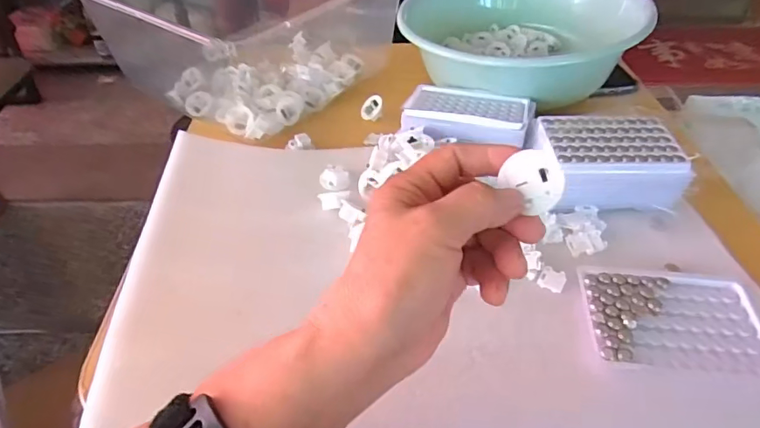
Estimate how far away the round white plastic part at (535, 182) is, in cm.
25.1
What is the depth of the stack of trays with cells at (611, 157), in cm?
48.1
